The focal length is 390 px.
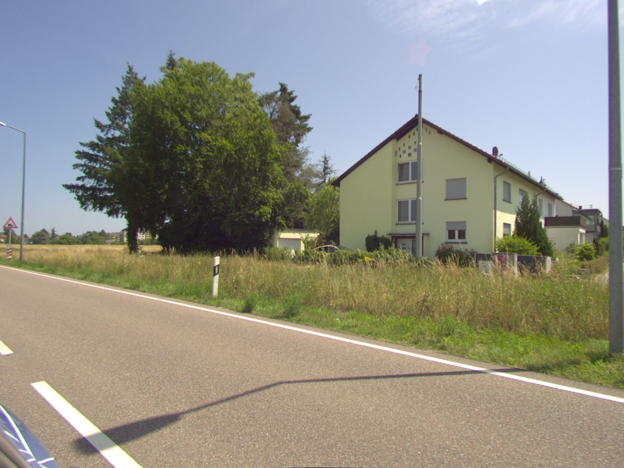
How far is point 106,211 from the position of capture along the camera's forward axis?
43.2 m

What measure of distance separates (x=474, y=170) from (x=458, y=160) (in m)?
1.26

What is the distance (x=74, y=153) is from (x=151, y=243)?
13.0 metres

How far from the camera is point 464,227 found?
24.4m

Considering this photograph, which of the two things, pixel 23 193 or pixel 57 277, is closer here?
pixel 57 277

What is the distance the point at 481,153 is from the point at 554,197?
773 inches

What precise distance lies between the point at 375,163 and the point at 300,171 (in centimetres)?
1746

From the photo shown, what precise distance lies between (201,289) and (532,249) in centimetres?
1805

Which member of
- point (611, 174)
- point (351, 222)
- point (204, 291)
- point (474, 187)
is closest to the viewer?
point (611, 174)

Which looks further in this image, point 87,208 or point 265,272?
point 87,208

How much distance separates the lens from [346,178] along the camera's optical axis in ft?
97.4

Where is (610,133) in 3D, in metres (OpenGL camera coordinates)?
(3.68, 1.21, -4.68)

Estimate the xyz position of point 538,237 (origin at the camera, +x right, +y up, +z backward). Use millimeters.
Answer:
(12925, -191, -21855)

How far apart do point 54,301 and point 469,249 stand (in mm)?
21597

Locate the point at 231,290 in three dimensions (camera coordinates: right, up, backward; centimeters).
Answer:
(-212, -146, -1037)

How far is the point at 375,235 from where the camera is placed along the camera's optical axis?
2780cm

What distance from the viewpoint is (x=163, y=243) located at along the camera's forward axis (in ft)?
130

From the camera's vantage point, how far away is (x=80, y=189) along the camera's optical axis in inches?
1768

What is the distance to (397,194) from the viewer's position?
27.5 metres

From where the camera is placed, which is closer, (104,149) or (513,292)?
(513,292)

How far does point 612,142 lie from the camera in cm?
463

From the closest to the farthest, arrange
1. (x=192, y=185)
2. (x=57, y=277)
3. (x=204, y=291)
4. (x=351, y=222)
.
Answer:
(x=204, y=291)
(x=57, y=277)
(x=351, y=222)
(x=192, y=185)

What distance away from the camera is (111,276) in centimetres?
1533
